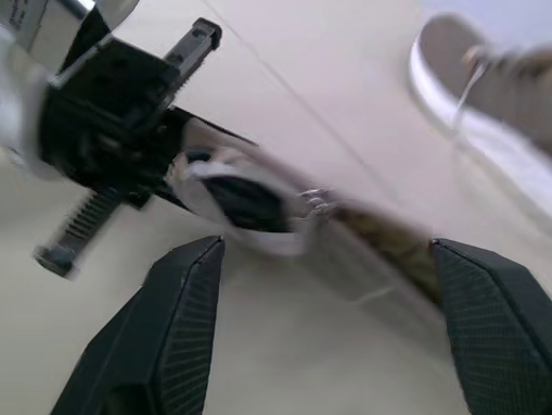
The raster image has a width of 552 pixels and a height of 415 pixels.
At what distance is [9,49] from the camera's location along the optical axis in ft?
0.426

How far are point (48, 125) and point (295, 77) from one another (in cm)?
28.4

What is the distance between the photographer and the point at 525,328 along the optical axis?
62 mm

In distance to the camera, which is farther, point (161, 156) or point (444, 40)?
point (444, 40)

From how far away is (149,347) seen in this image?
62mm

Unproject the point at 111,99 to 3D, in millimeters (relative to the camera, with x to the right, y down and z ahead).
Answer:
(-60, -39, 158)

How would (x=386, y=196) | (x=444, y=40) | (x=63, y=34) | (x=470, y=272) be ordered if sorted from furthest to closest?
(x=444, y=40) → (x=386, y=196) → (x=63, y=34) → (x=470, y=272)

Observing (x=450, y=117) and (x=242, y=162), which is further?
(x=450, y=117)

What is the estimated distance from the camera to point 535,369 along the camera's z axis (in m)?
0.059

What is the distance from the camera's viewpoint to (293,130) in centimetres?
35.2

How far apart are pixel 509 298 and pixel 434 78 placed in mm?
397

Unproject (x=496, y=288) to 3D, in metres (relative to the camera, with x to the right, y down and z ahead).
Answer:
(0.037, 0.014, 0.071)

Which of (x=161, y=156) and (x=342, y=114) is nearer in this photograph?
(x=161, y=156)

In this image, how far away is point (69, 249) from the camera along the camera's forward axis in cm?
16.0

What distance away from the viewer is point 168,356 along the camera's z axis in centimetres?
6.3

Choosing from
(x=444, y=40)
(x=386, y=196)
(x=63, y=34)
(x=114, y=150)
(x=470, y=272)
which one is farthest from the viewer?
(x=444, y=40)

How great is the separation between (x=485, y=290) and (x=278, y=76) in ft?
1.156

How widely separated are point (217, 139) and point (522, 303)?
0.420 feet

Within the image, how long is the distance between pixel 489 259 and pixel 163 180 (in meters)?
0.128

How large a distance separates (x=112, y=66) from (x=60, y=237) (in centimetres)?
6.8

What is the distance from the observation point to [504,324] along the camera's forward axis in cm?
6.6

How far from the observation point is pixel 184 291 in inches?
2.86

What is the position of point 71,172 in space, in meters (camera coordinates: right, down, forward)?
(-0.080, -0.014, 0.170)
